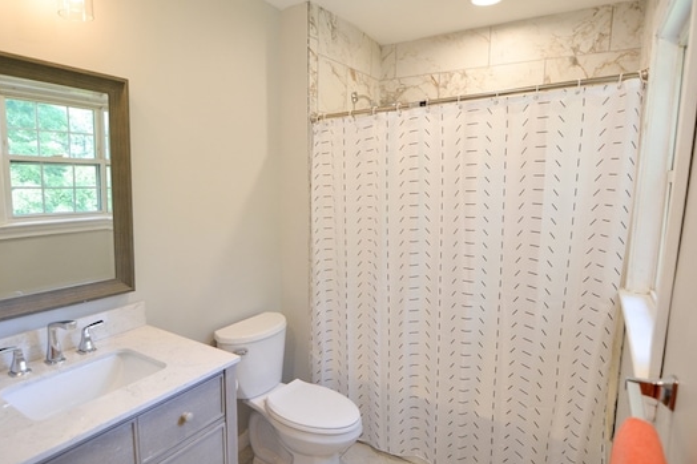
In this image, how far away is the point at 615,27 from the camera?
235 centimetres

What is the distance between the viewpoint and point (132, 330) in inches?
65.9

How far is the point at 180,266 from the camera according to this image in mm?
1876

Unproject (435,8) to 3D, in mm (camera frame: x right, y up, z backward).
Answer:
(487, 1258, -2368)

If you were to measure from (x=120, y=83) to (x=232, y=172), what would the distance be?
0.67m

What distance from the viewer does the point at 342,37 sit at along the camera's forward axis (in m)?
2.51

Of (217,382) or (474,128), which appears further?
(474,128)

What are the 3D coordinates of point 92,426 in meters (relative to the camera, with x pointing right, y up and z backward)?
(-0.69, -0.52, -1.05)

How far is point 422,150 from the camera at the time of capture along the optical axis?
203 cm

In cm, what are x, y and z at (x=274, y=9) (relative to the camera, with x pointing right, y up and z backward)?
(-42, 124, -230)

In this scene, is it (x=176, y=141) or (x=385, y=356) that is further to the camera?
(x=385, y=356)

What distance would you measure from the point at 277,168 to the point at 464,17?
1.44m

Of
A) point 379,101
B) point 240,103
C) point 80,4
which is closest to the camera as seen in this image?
point 80,4

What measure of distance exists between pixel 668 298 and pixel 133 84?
1.87m

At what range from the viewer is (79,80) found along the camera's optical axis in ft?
4.78

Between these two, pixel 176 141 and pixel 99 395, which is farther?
pixel 176 141

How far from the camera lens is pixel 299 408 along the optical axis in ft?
6.13

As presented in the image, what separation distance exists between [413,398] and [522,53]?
2.14m

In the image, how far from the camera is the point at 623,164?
1634 millimetres

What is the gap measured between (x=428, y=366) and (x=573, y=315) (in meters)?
0.73

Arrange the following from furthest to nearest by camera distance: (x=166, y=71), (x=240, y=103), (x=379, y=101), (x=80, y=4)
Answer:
(x=379, y=101)
(x=240, y=103)
(x=166, y=71)
(x=80, y=4)

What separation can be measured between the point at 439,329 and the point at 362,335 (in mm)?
455

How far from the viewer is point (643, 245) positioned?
1.58 m
